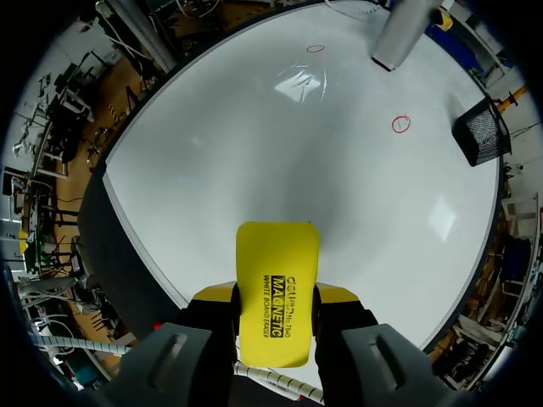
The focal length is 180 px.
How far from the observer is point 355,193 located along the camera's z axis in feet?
0.541

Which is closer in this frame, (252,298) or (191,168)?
(252,298)

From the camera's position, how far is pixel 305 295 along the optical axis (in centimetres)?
9.0

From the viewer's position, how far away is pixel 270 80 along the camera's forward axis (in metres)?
0.185

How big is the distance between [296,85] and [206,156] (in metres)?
0.138

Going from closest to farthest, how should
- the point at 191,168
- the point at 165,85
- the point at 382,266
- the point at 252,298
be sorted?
the point at 252,298, the point at 382,266, the point at 191,168, the point at 165,85

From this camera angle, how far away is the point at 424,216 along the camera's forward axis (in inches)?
6.12

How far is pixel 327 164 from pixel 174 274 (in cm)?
20.6

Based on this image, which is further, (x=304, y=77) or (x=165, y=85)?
(x=165, y=85)

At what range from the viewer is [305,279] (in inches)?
3.57

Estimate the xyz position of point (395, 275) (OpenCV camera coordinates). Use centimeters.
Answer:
(13.1, 7.4, 15.3)

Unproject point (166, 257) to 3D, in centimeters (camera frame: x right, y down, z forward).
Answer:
(-12.7, 5.8, 17.4)

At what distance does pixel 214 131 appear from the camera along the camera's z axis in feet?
0.600

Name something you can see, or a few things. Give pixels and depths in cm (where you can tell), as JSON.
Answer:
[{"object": "yellow eraser", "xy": [277, 300], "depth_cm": 8.9}, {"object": "probe", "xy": [399, 35]}, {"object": "black mesh basket", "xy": [477, 131]}]

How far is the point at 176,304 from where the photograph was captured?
0.171 m

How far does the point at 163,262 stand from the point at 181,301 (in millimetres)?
51

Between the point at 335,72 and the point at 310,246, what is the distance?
0.747ft

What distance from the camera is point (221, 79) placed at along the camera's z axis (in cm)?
19.1
